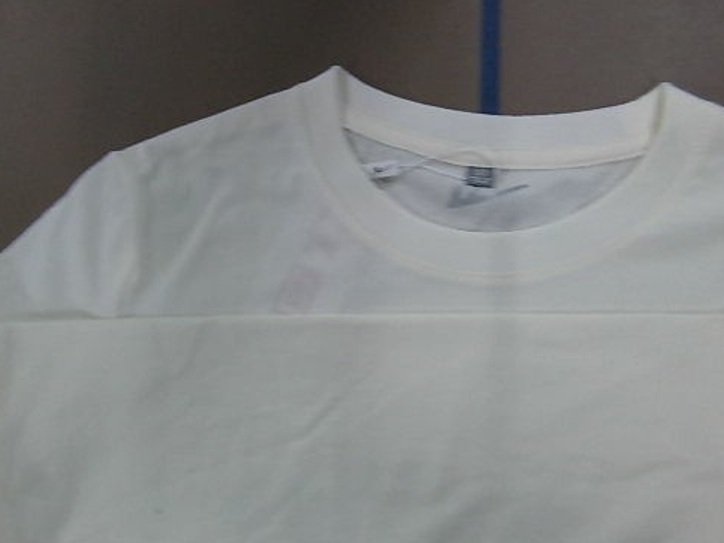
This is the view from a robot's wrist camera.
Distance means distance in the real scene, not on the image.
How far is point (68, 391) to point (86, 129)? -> Estimated: 13.7cm.
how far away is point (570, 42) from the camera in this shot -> About 34.1cm from the camera.
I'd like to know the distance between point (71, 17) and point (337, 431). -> Approximately 26.1cm.
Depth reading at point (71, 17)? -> Roughly 36.4cm from the viewpoint.
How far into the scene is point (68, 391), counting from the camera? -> Somewhere near 35.4cm.
